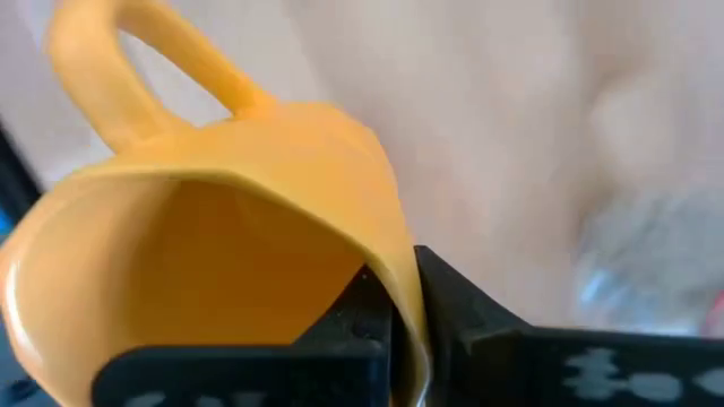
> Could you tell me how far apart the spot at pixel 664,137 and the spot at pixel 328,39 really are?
209 mm
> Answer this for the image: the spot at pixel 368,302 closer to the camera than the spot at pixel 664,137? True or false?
true
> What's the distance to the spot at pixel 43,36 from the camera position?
217 mm
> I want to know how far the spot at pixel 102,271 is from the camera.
97 mm
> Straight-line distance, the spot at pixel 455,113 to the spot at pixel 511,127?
35 mm
